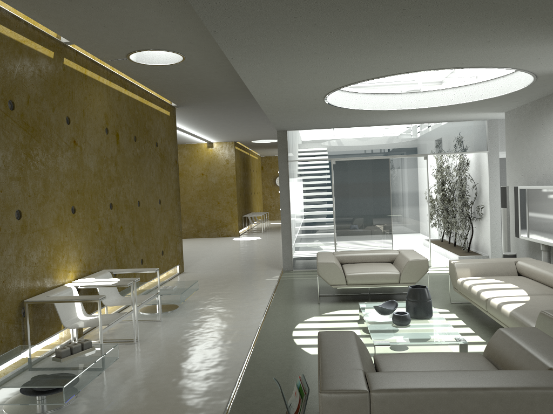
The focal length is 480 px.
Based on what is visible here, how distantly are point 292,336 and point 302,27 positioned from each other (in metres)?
3.19

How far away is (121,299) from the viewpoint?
18.6 feet

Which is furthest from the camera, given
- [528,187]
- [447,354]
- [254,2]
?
[528,187]

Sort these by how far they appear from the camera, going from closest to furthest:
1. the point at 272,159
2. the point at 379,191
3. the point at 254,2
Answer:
1. the point at 254,2
2. the point at 379,191
3. the point at 272,159

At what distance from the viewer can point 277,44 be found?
3.71 metres

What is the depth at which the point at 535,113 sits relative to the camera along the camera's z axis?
692cm

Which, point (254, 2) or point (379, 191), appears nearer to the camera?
point (254, 2)

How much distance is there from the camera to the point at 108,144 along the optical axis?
6360 mm

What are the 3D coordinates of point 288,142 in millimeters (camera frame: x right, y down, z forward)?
(233, -1235, 9164)

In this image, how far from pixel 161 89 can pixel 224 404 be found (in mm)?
5651

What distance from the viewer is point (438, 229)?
11.8 metres

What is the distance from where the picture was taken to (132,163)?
716 cm

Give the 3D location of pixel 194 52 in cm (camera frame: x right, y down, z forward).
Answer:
(-100, -190, 587)

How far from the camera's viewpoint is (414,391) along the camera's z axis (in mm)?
2320

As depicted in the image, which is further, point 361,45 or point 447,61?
point 447,61

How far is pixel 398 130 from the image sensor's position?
899 cm

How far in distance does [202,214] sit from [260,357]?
1239cm

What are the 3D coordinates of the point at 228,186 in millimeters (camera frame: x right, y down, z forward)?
(-1648, -698, 16512)

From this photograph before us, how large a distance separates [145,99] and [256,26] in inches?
197

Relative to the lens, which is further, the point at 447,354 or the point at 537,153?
the point at 537,153

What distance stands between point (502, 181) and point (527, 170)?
6.15ft

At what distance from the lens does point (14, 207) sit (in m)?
4.33

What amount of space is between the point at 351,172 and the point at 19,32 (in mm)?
6024
